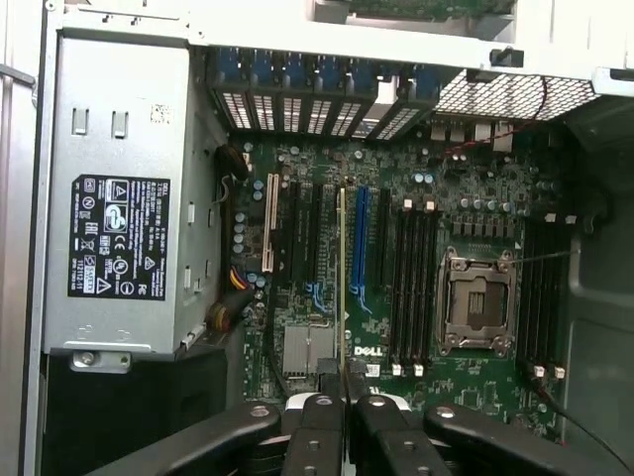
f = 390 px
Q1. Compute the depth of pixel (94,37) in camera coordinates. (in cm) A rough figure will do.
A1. The camera is 20 cm from pixel (94,37).

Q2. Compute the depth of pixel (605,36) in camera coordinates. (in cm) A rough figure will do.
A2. The camera is 40 cm from pixel (605,36).

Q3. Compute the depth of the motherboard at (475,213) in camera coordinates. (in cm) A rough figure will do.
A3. The camera is 37 cm from the motherboard at (475,213).

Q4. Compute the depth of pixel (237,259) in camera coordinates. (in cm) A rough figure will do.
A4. The camera is 35 cm from pixel (237,259).

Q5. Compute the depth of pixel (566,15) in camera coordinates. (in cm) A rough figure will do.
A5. The camera is 39 cm from pixel (566,15).

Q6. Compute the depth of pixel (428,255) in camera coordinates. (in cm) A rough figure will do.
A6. The camera is 36 cm from pixel (428,255).

